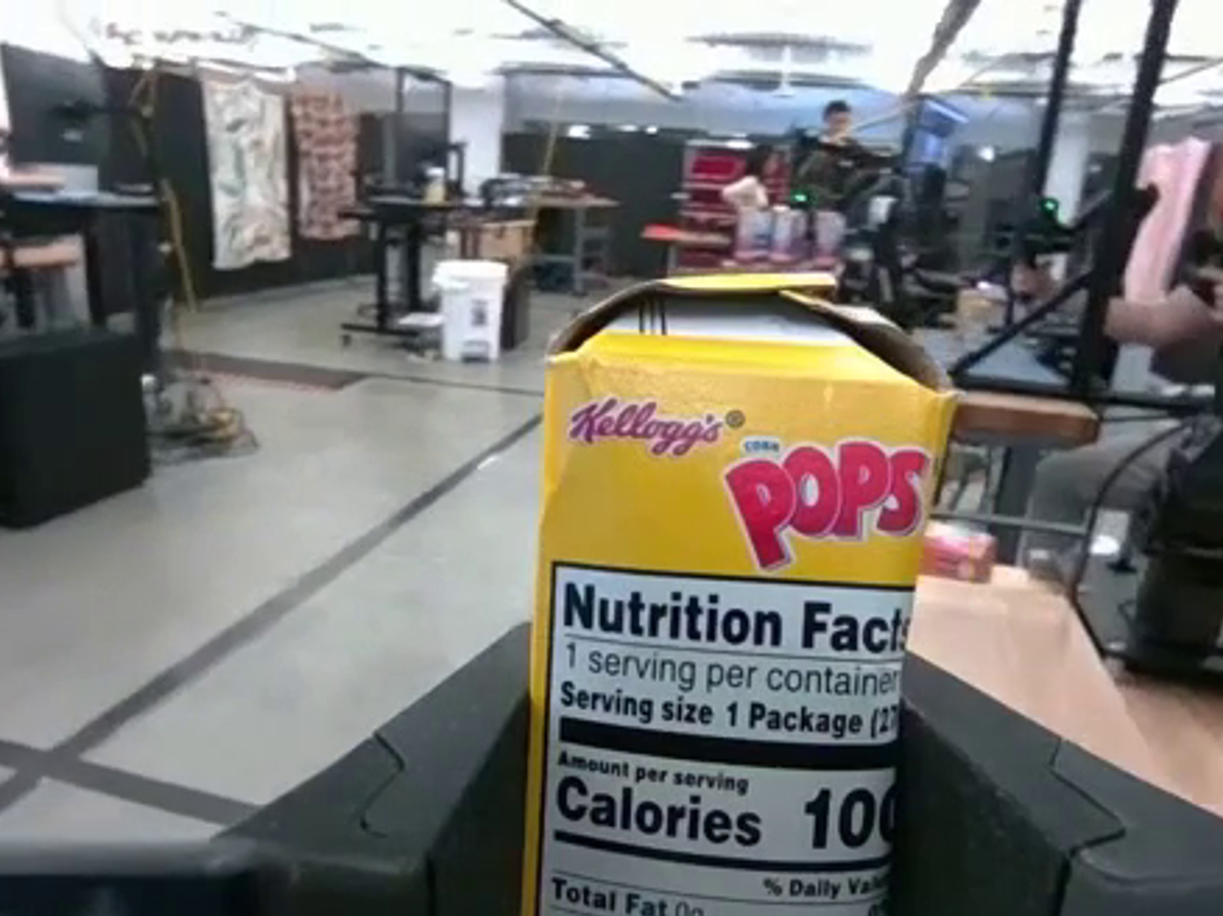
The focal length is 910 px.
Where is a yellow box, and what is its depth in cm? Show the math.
Position in the image: (744, 403)
Endpoints: (533, 633), (901, 652)
Span in the image = sqrt((901 - 533)^2 + (652 - 633)^2) = 368 px
Physical span ≈ 3.2 cm
Depth = focal length * physical span / span in the image = 910 * 3.2 / 368 = 7.9 cm
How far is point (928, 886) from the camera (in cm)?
7.7
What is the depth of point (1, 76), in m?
3.357
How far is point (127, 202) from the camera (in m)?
3.612
